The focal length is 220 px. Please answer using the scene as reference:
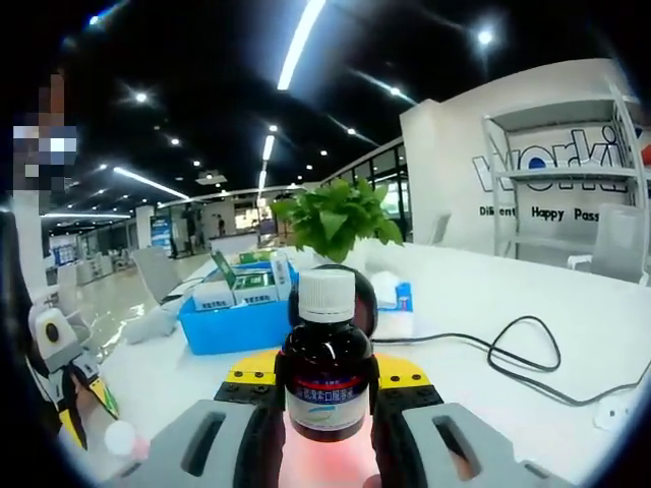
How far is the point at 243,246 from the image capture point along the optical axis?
4459mm

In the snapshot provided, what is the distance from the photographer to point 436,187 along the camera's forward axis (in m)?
2.594

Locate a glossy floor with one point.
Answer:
(113,295)

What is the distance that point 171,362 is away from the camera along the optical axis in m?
0.234

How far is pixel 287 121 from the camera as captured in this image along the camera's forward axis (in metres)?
3.265

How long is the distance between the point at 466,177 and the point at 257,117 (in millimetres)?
3296

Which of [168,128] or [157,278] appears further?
[168,128]

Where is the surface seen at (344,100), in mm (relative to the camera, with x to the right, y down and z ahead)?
(154, -2302, 2710)

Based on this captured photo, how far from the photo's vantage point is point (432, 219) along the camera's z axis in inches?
108.84

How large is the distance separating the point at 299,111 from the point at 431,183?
93.22 inches

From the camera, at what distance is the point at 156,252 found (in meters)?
1.009

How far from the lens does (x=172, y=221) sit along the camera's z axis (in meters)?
4.873

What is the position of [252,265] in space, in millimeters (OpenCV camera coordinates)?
(-227, 42, 572)

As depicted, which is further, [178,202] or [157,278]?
[178,202]

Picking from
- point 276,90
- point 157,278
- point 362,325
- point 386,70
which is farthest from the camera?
point 276,90

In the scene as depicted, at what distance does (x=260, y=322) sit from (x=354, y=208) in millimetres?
377

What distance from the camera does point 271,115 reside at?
2962mm

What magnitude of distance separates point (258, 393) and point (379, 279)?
0.311 m

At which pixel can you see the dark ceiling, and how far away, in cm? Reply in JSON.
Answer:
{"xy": [203, 93], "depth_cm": 191.9}
